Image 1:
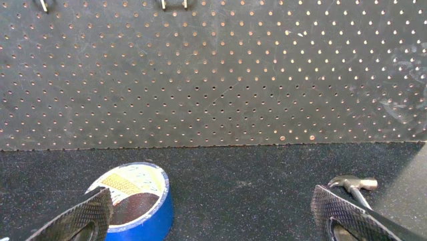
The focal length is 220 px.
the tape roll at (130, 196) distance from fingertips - 225 mm
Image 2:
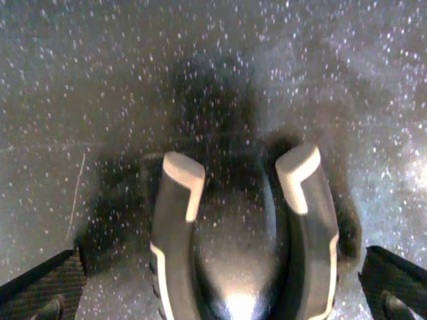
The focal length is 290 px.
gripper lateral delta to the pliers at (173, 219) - 11 mm to the left
